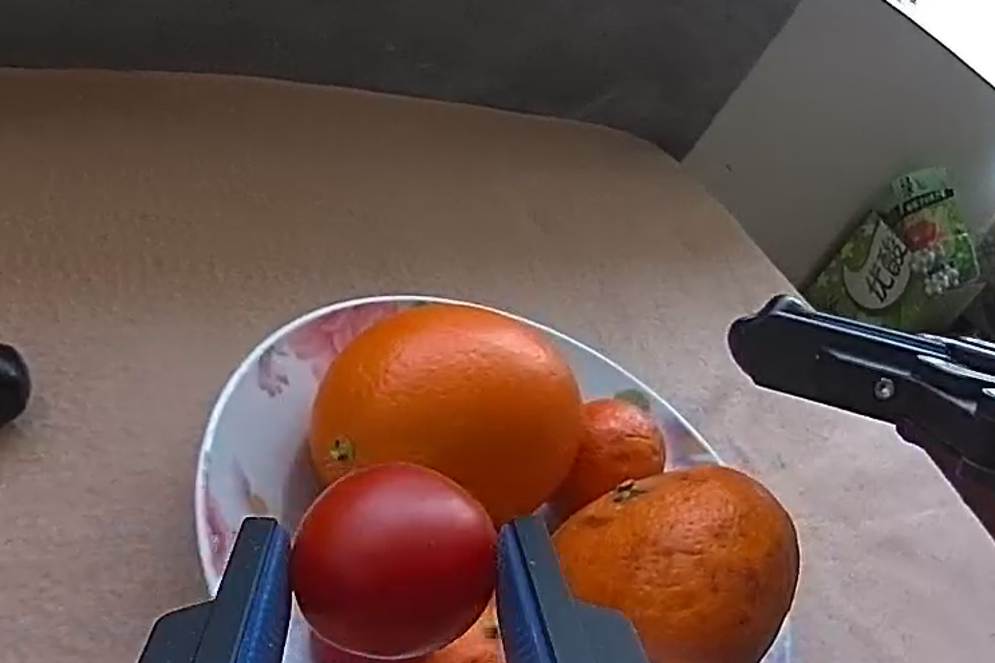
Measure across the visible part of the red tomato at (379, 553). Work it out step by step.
Actual span ≈ 3.1 cm
Edge pixels: (334, 483), (441, 649)
Apparent span = √((441 − 334)² + (649 − 483)²) = 197 px
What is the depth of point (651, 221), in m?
0.446
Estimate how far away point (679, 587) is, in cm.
16.9
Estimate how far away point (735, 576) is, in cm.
16.8
